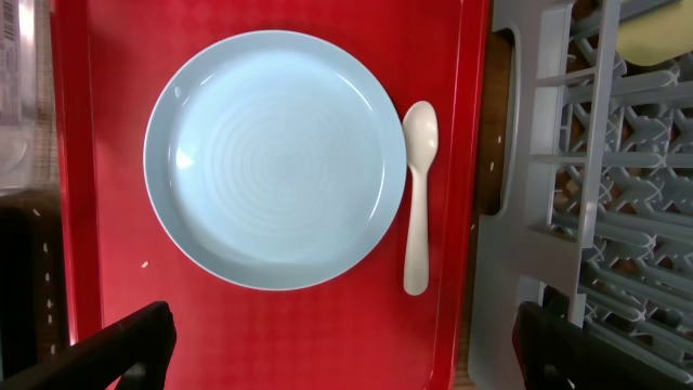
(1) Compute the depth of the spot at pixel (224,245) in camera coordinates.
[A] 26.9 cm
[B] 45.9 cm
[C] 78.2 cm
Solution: [A] 26.9 cm
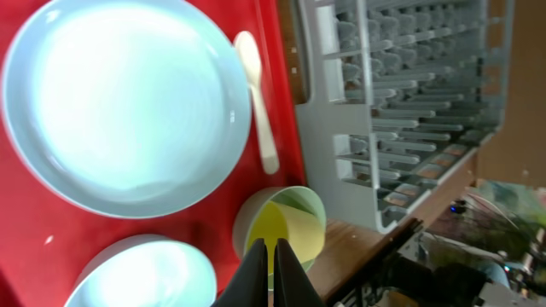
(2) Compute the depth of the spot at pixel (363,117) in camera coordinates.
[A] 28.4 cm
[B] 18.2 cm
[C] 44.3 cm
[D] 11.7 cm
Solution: [A] 28.4 cm
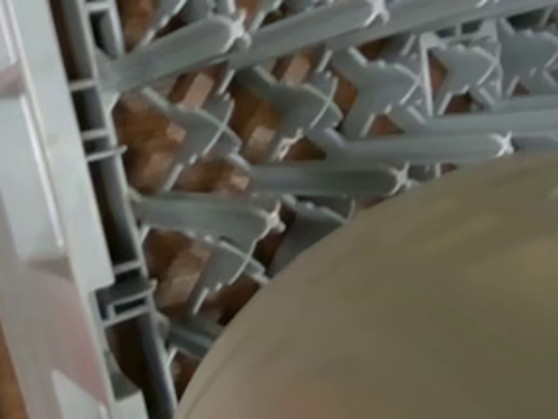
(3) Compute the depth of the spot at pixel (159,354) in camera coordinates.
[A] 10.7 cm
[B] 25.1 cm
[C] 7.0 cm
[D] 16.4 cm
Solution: [B] 25.1 cm
